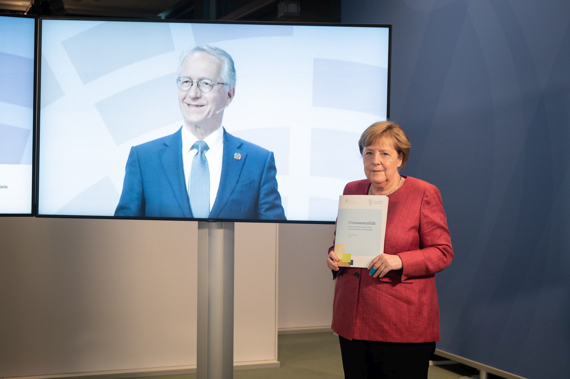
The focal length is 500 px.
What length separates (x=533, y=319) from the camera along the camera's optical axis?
3291 millimetres

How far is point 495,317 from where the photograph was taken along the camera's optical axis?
11.7 feet

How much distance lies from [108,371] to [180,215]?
1986 millimetres

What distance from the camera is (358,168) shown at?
249cm

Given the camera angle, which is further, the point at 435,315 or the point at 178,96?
the point at 178,96

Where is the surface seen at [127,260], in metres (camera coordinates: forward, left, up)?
(3.81, 1.19, -0.54)

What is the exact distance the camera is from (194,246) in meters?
3.97

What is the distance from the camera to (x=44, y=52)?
2.45 meters

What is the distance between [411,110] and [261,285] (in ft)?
6.68

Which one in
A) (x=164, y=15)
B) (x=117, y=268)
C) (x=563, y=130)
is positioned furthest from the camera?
(x=164, y=15)

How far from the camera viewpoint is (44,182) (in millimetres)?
2430

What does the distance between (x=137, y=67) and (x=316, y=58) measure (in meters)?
0.87

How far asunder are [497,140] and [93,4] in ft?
14.2

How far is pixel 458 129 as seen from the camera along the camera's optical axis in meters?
3.98

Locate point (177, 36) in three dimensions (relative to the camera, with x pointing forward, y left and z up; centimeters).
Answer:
(245, 52, 74)

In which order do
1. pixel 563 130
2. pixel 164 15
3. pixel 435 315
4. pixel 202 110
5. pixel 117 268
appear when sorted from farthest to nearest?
1. pixel 164 15
2. pixel 117 268
3. pixel 563 130
4. pixel 202 110
5. pixel 435 315

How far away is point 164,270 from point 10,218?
1.14 m

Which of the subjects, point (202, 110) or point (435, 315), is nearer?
point (435, 315)

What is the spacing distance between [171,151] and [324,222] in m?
0.82

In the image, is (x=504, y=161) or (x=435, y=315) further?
(x=504, y=161)

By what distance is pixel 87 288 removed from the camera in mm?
3715

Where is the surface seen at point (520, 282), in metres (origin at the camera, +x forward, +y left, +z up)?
(3.39, -1.59, -0.63)

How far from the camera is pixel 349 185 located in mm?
2068
